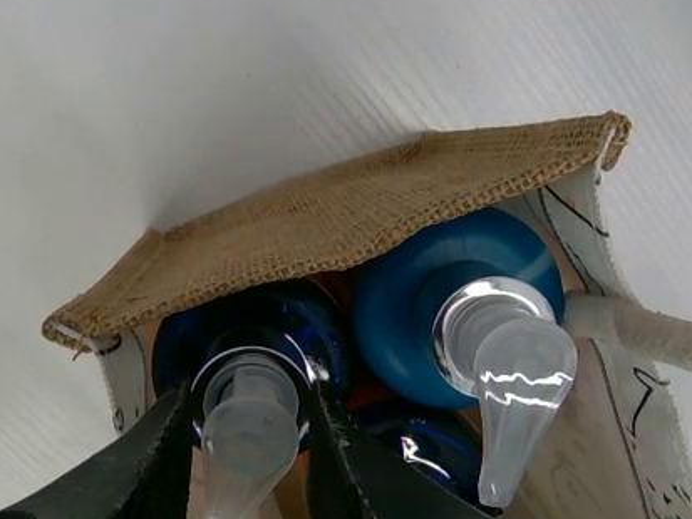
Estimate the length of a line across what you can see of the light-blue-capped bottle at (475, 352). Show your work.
Actual size ≈ 4.7 cm
Edges: (415, 401), (561, 283)
Size in pixels = √((561 − 415)² + (401 − 283)²) = 188 px
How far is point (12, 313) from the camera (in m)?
0.306
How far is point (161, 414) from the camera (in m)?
0.120
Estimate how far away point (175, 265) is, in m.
0.203
